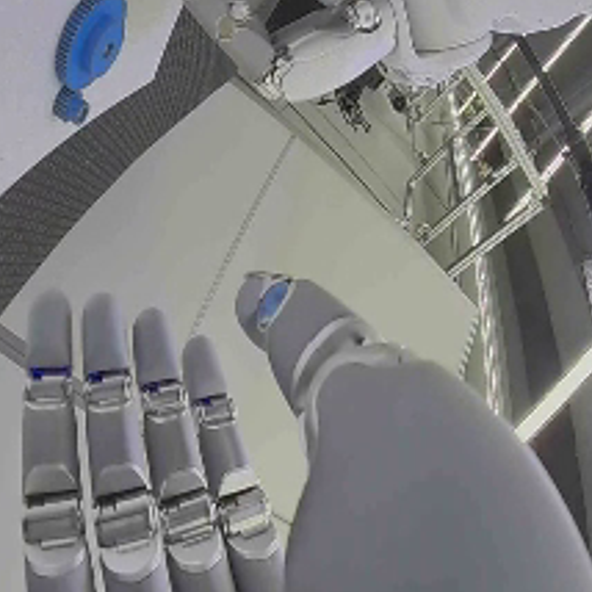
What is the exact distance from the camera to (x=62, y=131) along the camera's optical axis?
0.834 ft

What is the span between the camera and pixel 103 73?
8.93 inches

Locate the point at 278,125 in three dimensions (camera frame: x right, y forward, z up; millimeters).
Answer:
(-60, 1189, 439)

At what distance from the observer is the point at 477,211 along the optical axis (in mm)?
2830

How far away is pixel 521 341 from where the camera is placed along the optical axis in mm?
2439

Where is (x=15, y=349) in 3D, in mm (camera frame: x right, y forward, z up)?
(-685, 774, -62)

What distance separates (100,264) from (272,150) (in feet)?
1.883

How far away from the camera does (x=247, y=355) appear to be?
1081 millimetres

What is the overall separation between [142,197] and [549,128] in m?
3.050

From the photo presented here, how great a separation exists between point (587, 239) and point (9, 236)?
9.540 feet

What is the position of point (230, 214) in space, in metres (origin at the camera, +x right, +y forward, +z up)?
(-0.193, 1.127, 0.199)

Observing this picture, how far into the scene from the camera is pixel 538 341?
2304 millimetres

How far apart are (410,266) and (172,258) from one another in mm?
830

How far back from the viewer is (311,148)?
122.9 centimetres

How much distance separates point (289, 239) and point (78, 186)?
864 millimetres

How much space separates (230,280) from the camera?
111.0 centimetres

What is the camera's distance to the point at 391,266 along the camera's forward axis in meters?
1.332
